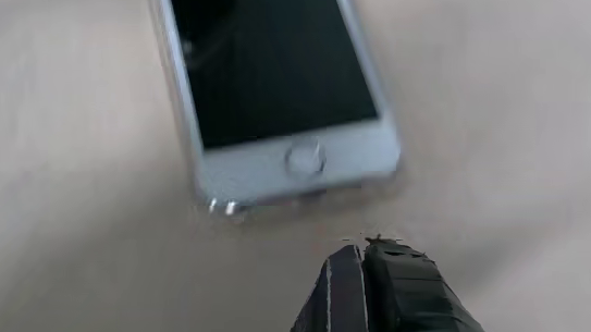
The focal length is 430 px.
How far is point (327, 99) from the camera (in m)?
0.129
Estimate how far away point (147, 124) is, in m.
0.123
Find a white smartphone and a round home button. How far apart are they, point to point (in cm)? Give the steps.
White smartphone: pixel (286, 113), depth ≈ 12.6 cm
Round home button: pixel (306, 158), depth ≈ 12.5 cm
Difference across the image ≈ 1.4 cm
Depth difference = 12.6 - 12.5 = 0.1 cm
Straight-line distance = √(difference across the image² + depth difference²) = √(1.4² + 0.1²) = 1.4 cm
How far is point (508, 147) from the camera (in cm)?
14.1
